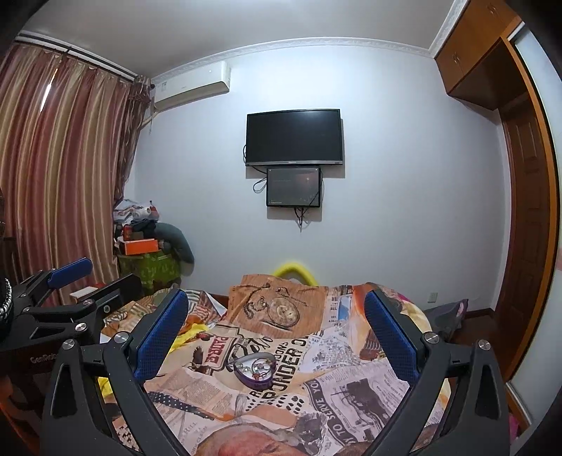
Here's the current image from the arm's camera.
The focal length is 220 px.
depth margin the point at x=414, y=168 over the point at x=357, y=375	0.99 m.
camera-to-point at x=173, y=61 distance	1.59 m.
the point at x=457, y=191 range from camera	1.28 m.
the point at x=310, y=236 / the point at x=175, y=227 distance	1.12 m.
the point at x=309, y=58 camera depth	1.44 m.
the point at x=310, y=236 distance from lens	1.62 m.
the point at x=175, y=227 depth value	1.72 m.
